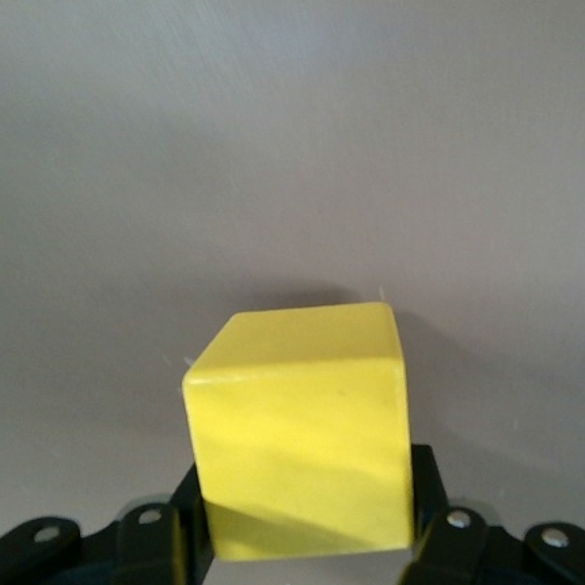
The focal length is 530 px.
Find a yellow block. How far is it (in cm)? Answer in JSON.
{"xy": [295, 394], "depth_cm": 11.9}
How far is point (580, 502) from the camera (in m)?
0.187
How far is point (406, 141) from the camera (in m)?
0.168
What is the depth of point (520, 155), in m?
0.167
